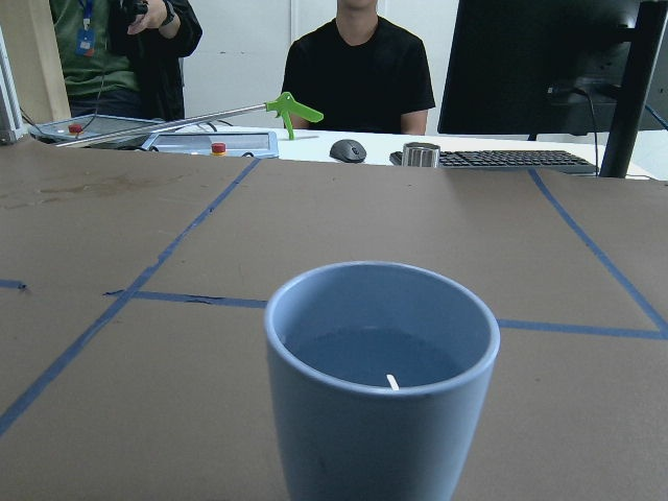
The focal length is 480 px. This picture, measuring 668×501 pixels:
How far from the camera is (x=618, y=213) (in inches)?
22.30

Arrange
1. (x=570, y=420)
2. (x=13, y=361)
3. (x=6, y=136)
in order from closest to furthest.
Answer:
(x=570, y=420), (x=13, y=361), (x=6, y=136)

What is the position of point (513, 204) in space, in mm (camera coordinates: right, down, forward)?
(215, -54, 586)

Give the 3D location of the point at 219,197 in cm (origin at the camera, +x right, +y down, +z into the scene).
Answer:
(-13.8, -6.1, 57.5)

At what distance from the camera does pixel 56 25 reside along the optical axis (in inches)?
60.95

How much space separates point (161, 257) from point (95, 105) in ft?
4.58

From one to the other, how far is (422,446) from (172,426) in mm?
165

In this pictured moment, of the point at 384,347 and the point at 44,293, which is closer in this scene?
the point at 384,347

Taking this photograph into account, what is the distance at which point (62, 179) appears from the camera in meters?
0.62

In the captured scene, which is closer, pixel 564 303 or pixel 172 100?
pixel 564 303

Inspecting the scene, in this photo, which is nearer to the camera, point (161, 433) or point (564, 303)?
point (161, 433)

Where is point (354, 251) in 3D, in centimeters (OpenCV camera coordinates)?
(1.8, 0.2, 45.6)

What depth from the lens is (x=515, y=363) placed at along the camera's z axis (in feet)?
1.02

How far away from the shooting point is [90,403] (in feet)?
0.88

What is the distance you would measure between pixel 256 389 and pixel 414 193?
15.44 inches

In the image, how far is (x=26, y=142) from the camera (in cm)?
74.8

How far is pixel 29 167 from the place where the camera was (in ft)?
2.17

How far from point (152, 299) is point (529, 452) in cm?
27.6

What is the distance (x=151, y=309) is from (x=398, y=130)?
1.31m

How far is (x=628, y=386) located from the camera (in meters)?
0.29

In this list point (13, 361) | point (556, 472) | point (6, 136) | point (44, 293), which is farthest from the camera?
point (6, 136)

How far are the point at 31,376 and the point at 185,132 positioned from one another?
3.312 ft

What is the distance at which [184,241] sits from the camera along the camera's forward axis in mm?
464
